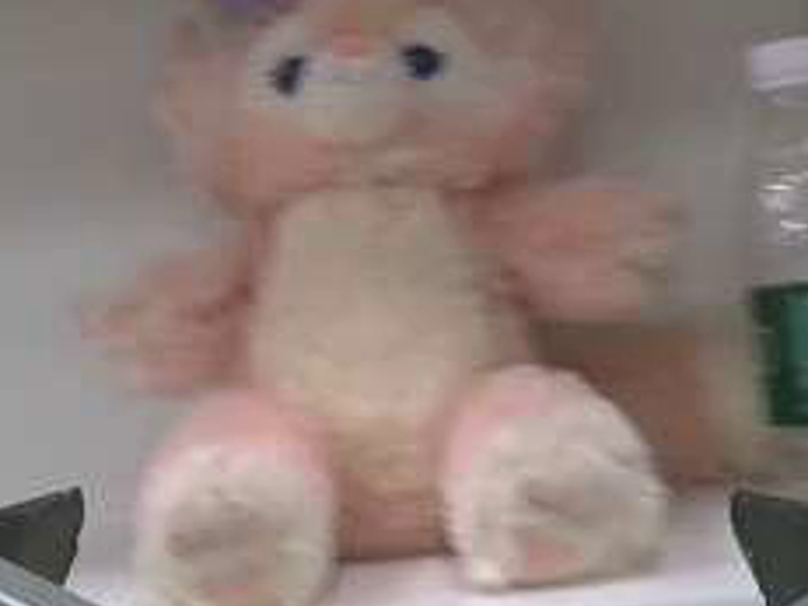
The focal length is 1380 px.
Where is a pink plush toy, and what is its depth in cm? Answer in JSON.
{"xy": [379, 411], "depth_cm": 52.6}
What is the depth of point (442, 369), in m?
0.530
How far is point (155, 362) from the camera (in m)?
0.565
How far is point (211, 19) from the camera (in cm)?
61.9
